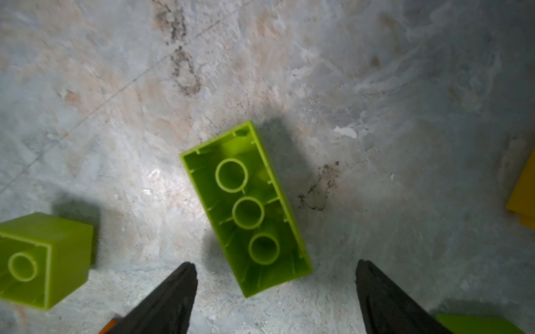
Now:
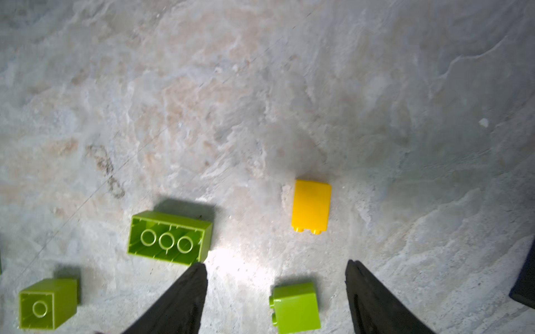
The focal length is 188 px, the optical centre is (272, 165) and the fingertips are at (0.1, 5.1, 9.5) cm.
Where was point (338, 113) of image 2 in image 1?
out of view
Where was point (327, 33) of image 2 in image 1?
out of view
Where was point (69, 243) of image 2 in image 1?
[84, 161]
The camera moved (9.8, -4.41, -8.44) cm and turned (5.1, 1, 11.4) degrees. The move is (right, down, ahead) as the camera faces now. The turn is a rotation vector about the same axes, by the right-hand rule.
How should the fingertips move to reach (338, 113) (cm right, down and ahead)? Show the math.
In image 1: out of view, so can't triangulate
Depth by eye ≈ 17.3 cm
Right of the camera ≈ 6.1 cm
Down from the camera ≈ -4.4 cm
Offset = (right, down, depth) − fingertips = (6.1, -4.4, 17.3) − (0.1, 5.1, 9.5) = (6.0, -9.5, 7.8) cm
Between the fingers? no
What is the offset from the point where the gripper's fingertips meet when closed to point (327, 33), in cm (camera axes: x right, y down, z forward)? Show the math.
In image 1: out of view, so can't triangulate
Depth by eye ≈ 16.9 cm
Right of the camera ≈ 5.0 cm
Down from the camera ≈ -11.0 cm
Offset = (right, down, depth) − fingertips = (5.0, -11.0, 16.9) − (0.1, 5.1, 9.5) = (4.9, -16.1, 7.4) cm
Between the fingers? no
